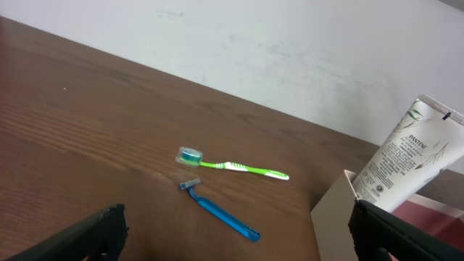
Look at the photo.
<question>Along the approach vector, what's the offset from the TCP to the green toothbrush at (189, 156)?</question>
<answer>218 mm.</answer>
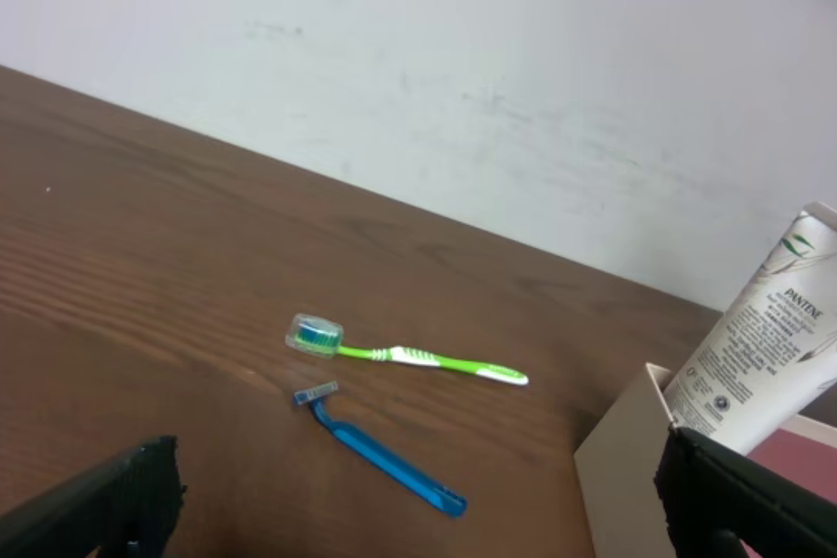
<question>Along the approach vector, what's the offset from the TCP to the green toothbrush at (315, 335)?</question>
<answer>218 mm.</answer>
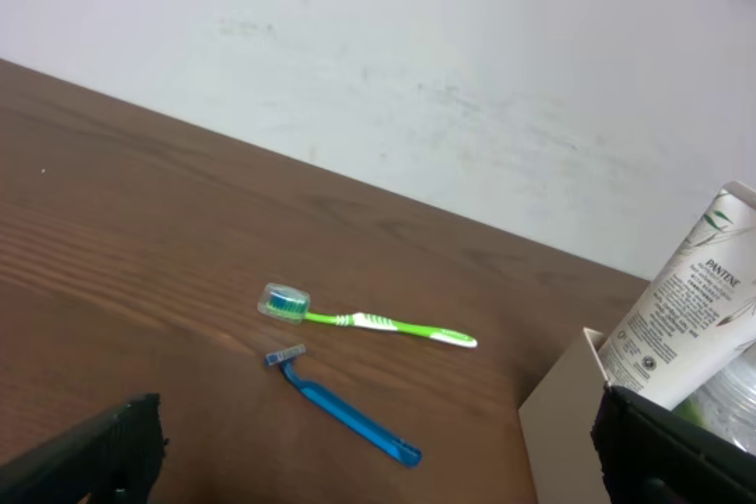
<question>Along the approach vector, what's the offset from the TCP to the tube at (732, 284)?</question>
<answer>129 mm.</answer>
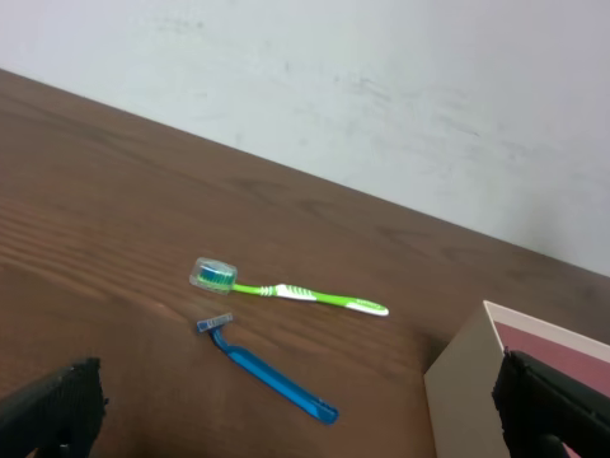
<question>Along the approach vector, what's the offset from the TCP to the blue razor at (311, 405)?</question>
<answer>129 mm.</answer>
